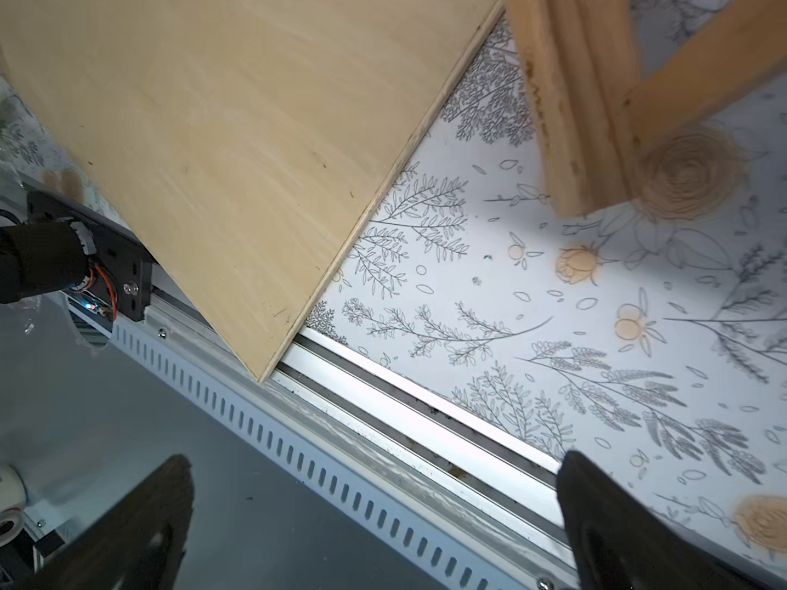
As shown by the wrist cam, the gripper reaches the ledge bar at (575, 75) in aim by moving up.
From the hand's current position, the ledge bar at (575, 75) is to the right.
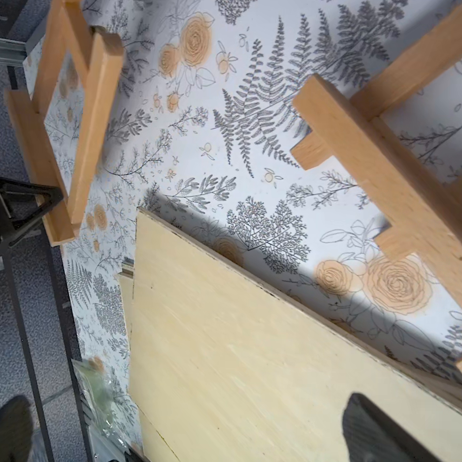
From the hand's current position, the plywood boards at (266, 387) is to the right.
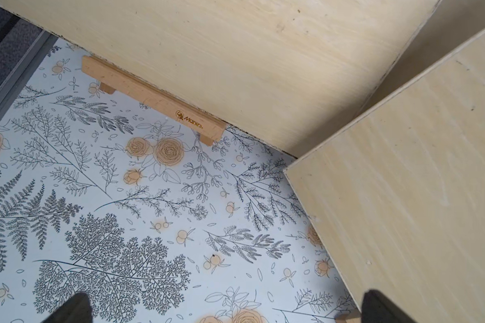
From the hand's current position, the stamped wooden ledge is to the left.
